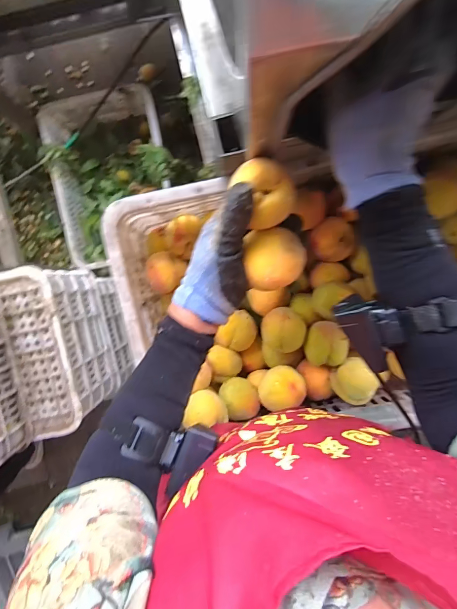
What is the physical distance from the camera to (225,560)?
190mm

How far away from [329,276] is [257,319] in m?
0.133

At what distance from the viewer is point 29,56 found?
140.1cm

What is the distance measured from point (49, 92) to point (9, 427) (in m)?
1.357

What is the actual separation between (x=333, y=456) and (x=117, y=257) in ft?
1.082

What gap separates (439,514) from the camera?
0.217 meters

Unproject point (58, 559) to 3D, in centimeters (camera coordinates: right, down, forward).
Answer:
(-10.9, 16.3, 22.8)

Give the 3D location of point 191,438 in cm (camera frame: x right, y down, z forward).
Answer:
(-3.7, 13.0, 35.3)

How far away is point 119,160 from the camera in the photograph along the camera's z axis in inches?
52.59

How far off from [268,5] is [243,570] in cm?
26.6

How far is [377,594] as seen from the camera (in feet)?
0.609

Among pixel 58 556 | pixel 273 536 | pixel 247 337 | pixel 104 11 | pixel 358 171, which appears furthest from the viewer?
pixel 104 11

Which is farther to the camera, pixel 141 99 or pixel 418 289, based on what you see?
pixel 141 99

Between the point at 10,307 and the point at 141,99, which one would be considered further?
the point at 141,99

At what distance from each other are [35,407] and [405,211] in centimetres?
77.2

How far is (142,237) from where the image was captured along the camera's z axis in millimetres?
584

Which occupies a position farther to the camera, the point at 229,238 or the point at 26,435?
the point at 26,435

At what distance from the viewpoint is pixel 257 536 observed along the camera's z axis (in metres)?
0.187

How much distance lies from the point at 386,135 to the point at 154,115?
1058 mm

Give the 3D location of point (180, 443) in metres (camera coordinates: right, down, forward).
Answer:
(-0.048, 0.137, 0.358)

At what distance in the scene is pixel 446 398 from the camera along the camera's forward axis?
310 millimetres

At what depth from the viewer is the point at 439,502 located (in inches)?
8.88

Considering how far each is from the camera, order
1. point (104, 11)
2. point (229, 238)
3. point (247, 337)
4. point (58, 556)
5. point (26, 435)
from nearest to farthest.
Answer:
point (58, 556), point (229, 238), point (247, 337), point (26, 435), point (104, 11)
